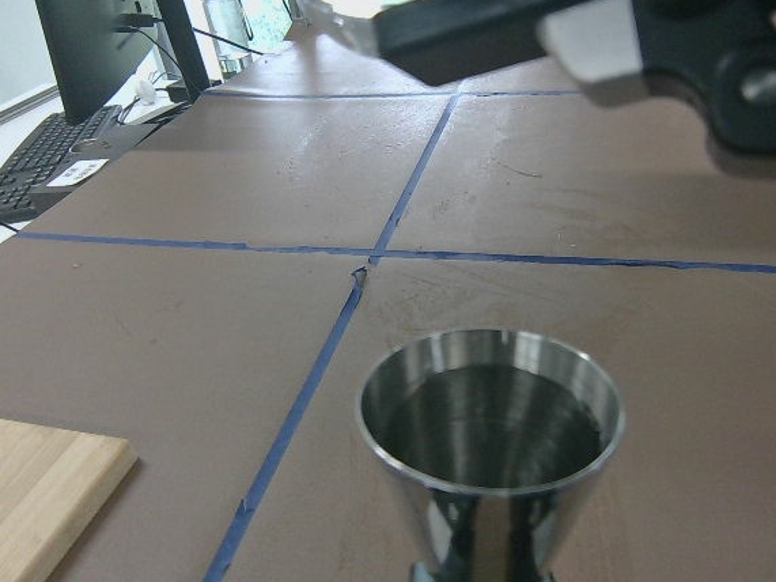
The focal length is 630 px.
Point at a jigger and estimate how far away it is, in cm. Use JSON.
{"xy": [494, 426], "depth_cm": 15.7}
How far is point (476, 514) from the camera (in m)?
0.112
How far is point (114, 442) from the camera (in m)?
0.385
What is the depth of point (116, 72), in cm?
93.3
